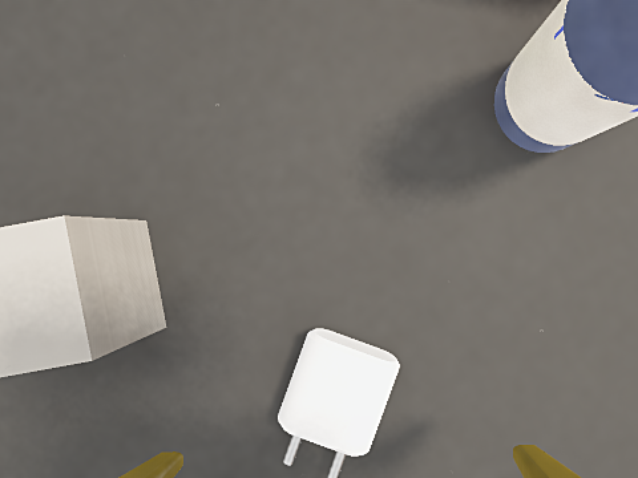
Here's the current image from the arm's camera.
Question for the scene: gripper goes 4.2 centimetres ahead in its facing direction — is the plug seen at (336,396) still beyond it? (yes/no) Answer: no
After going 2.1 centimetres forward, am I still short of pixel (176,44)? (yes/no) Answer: yes
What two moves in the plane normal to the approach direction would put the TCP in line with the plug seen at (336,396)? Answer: Shift it 0.6 centimetres to the left and 0.8 centimetres up.
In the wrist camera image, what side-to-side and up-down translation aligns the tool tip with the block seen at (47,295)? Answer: Shift 9.4 centimetres to the left and 5.0 centimetres up.
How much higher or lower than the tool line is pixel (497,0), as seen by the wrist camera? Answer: 16.8 centimetres up.
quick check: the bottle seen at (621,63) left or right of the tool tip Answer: For the bottle seen at (621,63), it's right.
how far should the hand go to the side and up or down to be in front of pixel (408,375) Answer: Move 2.2 centimetres to the right and 1.0 centimetres up.
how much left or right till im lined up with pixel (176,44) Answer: Best guess: 7.6 centimetres to the left.
